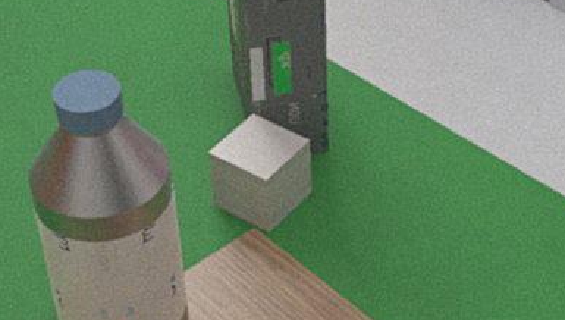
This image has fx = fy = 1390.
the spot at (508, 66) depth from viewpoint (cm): 209
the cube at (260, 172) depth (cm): 76
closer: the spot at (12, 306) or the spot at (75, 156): spot at (75, 156)
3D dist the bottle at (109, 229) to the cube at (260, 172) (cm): 14
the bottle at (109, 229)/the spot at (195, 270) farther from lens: spot at (195, 270)
